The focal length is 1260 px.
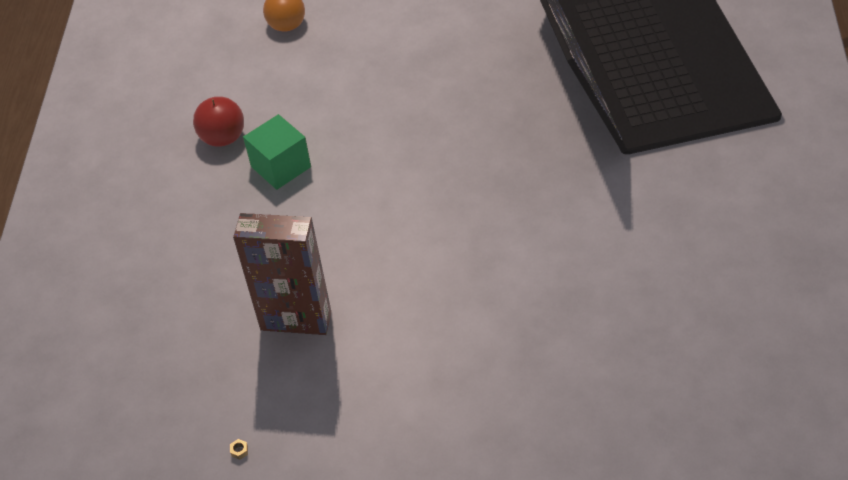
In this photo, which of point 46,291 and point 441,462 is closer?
point 441,462

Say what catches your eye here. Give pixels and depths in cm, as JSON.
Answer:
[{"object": "cube", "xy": [277, 151], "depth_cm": 168.8}, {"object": "laptop", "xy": [661, 69], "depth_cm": 180.7}]

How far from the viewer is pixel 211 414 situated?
1.51 metres

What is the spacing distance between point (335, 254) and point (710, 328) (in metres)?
0.49

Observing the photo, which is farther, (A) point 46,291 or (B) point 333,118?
(B) point 333,118

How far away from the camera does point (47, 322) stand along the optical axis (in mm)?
1611

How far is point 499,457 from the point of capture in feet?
4.75

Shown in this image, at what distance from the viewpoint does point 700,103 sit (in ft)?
5.77

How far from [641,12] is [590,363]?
62.4 centimetres

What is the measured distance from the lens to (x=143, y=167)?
1770 millimetres

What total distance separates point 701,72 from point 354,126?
0.50 metres

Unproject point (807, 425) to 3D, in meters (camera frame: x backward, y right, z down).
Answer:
(-1.447, 0.441, 0.213)

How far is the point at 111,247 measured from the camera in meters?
1.68

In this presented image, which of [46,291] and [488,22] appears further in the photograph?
[488,22]

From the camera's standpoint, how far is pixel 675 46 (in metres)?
1.83

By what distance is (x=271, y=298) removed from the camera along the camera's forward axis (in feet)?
4.99

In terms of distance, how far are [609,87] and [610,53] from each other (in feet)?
0.23

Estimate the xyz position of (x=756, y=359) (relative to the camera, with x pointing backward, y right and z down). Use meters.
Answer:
(-1.507, 0.398, 0.143)
